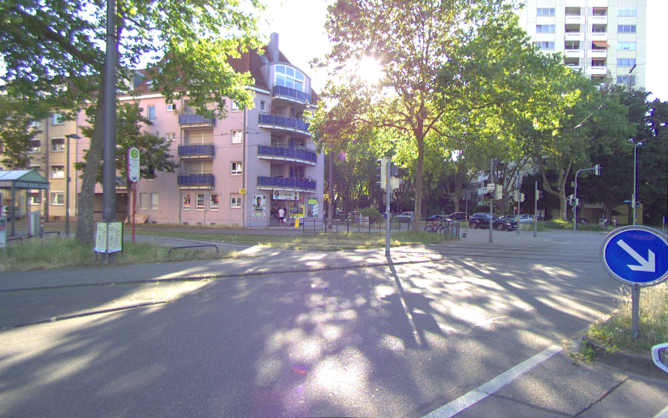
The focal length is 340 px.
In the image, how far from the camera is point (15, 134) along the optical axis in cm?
3259

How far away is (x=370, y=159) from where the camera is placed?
143ft

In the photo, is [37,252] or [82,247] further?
[82,247]

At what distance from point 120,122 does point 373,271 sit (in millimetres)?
29089

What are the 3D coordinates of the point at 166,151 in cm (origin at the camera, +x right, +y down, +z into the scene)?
(-1522, -516, 3074)

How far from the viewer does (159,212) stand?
3307cm

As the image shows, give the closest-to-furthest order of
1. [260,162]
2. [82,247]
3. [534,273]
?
[534,273] → [82,247] → [260,162]

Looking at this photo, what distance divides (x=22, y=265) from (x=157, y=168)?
86.2 ft

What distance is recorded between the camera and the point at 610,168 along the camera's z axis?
45.5 m

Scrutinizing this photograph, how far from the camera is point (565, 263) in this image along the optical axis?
10707 mm

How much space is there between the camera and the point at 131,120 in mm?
30129

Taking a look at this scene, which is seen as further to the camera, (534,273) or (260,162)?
(260,162)

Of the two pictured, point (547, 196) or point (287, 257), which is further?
point (547, 196)

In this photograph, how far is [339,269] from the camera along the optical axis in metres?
9.32

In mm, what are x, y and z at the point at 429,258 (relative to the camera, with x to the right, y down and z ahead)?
(3131, 1524, 11562)

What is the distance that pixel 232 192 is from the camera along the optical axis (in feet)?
102

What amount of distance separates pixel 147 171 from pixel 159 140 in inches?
109

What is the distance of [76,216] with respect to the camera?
39.8 feet

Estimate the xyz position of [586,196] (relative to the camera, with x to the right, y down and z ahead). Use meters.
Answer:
(39.28, -2.27, 53.80)

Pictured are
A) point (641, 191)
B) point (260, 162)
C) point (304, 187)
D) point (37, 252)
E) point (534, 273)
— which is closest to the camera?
point (534, 273)

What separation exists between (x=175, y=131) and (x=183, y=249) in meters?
24.3

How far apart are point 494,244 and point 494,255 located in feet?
14.7

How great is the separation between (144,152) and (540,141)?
4072 cm
